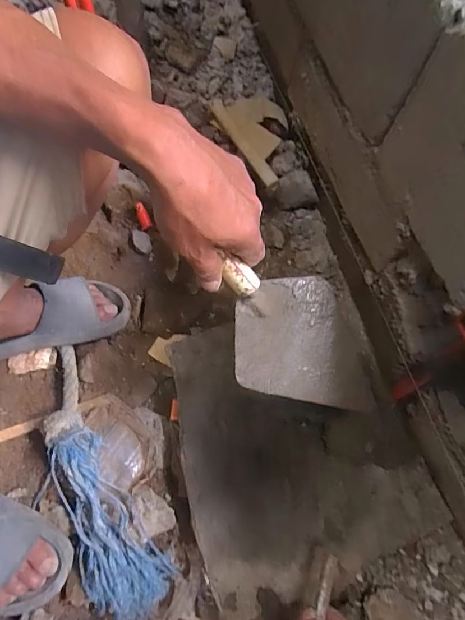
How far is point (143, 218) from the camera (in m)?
0.762
